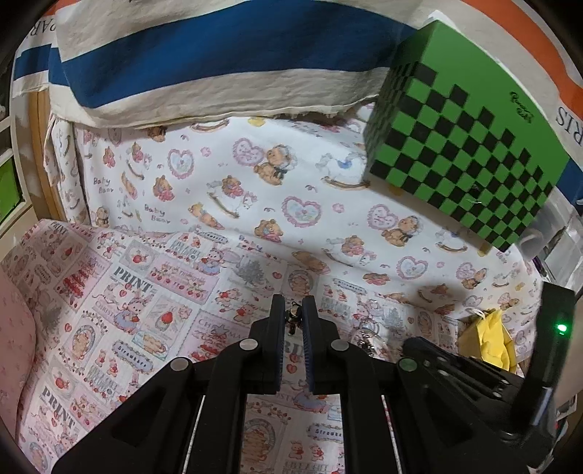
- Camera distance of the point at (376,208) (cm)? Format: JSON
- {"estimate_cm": 18.5}
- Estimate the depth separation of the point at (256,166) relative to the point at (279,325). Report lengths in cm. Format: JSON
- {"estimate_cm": 9.9}
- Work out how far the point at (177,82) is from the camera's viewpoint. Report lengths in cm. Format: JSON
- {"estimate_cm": 12.7}
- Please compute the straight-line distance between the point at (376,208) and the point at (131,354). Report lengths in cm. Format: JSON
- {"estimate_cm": 24.8}
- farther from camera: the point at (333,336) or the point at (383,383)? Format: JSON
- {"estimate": "point at (333,336)"}
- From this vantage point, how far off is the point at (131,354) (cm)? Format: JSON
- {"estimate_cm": 13.4}
